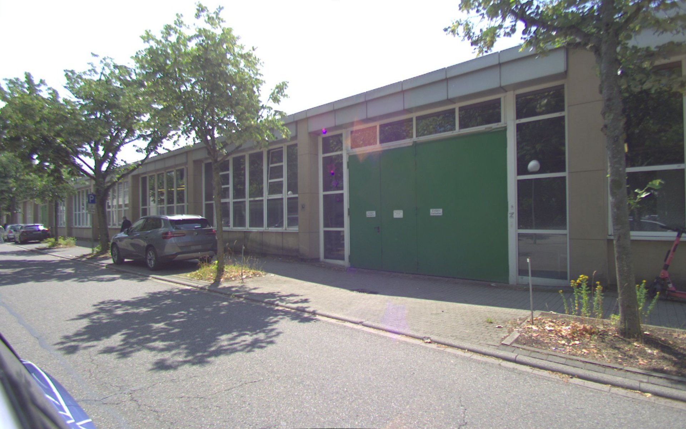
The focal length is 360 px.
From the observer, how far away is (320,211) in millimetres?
11692

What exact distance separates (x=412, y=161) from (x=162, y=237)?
7.54 meters

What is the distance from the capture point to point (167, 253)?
407 inches

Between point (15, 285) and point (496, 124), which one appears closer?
point (496, 124)

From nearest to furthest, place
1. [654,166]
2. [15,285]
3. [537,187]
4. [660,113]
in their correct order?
1. [654,166]
2. [537,187]
3. [15,285]
4. [660,113]

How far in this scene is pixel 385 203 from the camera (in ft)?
33.1

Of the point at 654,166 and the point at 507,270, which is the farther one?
the point at 507,270

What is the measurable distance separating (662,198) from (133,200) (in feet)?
77.7

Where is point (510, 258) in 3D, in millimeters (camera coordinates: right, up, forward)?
(3806, -973, 7856)

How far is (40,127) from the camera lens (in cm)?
1223

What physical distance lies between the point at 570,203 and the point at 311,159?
717 cm

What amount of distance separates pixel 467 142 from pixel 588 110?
8.17 feet

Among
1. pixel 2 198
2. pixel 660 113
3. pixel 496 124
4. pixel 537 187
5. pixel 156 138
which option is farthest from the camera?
pixel 2 198

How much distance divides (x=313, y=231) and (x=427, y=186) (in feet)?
13.2

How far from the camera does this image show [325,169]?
12.2 meters

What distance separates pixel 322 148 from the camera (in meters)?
11.7

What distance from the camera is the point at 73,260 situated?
49.0 ft

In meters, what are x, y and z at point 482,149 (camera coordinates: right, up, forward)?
(3.38, 1.46, 8.33)

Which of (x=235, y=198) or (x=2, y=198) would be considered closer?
(x=235, y=198)

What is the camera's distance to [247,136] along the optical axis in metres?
7.43

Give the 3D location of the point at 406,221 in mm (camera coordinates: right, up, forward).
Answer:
(1856, -202, 9646)

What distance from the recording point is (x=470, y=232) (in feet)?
28.0

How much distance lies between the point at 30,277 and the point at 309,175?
8571mm
